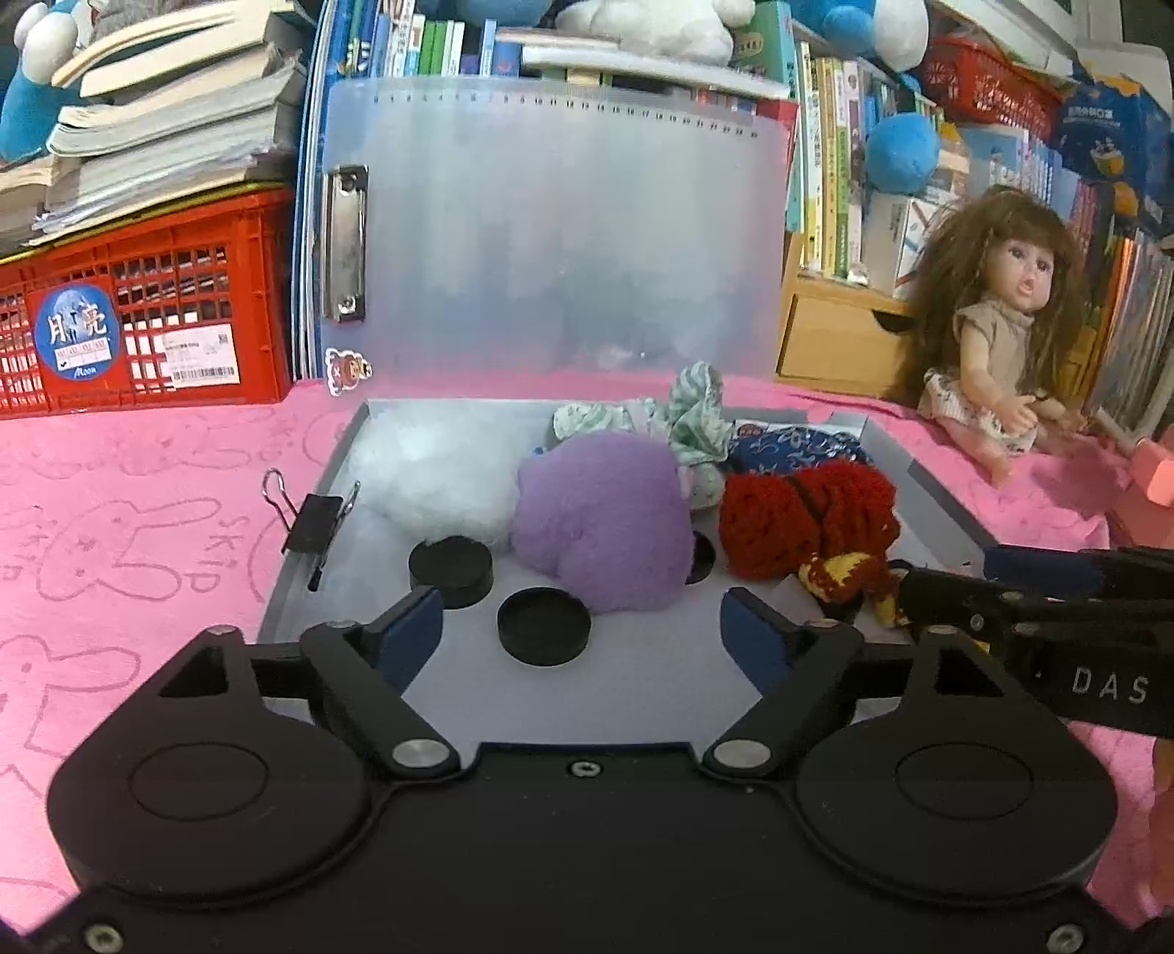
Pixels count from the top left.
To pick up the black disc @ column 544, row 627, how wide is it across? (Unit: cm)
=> 3.3 centimetres.
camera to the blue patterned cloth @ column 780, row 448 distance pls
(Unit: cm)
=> 27.8 centimetres.
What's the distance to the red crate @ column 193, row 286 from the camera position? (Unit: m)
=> 0.292 metres.
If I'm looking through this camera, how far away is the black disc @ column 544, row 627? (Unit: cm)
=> 19.1 centimetres.
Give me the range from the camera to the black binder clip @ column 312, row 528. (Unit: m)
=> 0.181 metres.
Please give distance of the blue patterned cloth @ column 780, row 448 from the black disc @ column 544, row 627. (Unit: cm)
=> 16.1 centimetres.
